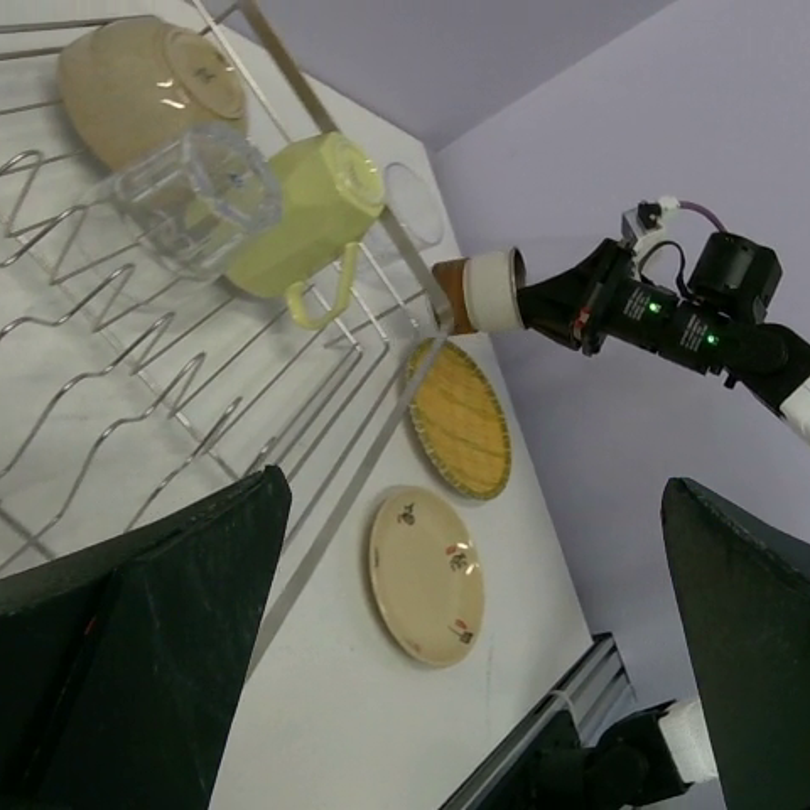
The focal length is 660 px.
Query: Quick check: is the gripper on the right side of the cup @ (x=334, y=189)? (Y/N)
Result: Y
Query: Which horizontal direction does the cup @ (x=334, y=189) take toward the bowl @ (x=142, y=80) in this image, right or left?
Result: left
